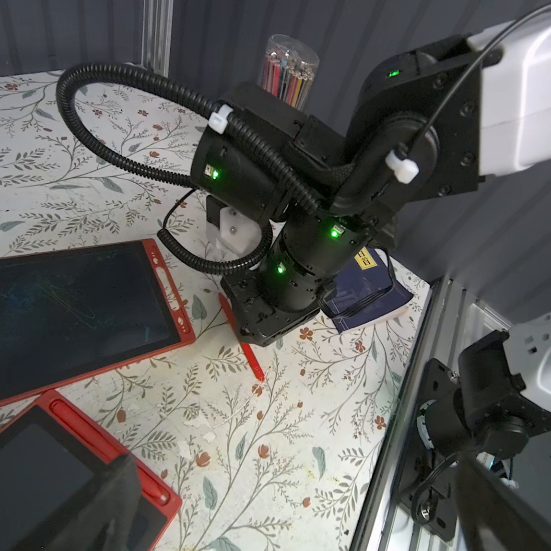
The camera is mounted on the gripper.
The left-right offset of the red stylus with respect to the end effector is 3.6 cm left.
The lateral move that lines the hand up with the blue book is 10.4 cm right.
To be level with the red stylus, the gripper must still advance 20.8 cm.
Measured from the camera, the blue book is 48.5 cm away.
